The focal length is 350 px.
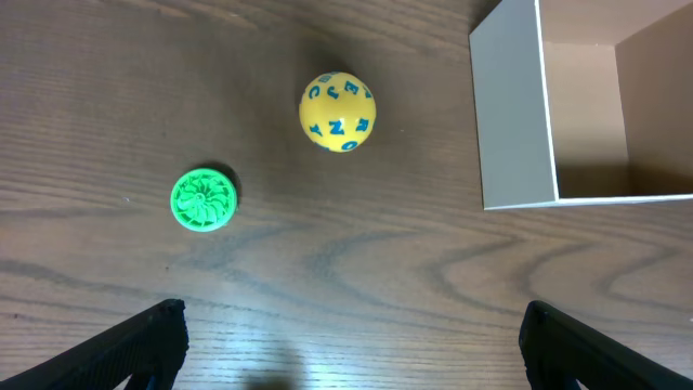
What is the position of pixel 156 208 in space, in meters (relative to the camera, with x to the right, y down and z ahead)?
(-0.166, 0.011, 0.301)

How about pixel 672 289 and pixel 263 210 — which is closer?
pixel 263 210

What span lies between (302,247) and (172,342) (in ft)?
0.75

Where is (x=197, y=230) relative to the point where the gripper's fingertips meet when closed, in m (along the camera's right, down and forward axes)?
(-0.122, -0.006, 0.190)

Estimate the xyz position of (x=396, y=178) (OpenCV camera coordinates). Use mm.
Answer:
(46, -17, 342)

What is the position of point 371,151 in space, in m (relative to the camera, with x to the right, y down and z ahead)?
(0.022, -0.043, 0.340)

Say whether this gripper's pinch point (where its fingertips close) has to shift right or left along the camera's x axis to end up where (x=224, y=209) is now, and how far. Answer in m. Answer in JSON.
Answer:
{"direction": "left", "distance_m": 0.101}

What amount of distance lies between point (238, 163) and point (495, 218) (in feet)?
0.84

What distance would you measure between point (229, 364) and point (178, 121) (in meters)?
0.22

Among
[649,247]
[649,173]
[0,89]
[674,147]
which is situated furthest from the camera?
[649,247]

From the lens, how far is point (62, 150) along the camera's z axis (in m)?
0.29

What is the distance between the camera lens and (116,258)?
0.959ft

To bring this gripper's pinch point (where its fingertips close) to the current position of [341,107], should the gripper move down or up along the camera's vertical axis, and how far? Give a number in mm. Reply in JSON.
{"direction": "up", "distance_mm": 102}

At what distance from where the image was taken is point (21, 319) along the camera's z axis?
10.90 inches

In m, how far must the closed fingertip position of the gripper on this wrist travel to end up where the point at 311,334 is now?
0.24

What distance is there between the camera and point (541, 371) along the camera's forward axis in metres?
0.08

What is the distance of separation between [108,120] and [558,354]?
353mm

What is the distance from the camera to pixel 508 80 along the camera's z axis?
0.989 ft

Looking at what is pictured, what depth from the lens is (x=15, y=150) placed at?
0.940 ft

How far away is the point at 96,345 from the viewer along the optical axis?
0.07m

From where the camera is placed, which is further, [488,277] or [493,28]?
[488,277]

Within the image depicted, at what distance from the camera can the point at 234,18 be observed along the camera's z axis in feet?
1.07

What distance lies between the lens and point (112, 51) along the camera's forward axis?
1.005 ft

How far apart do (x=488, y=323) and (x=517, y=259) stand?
71mm

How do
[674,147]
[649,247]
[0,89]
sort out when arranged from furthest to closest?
[649,247]
[674,147]
[0,89]

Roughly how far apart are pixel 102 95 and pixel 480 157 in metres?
0.36

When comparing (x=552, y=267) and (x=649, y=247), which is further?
(x=649, y=247)
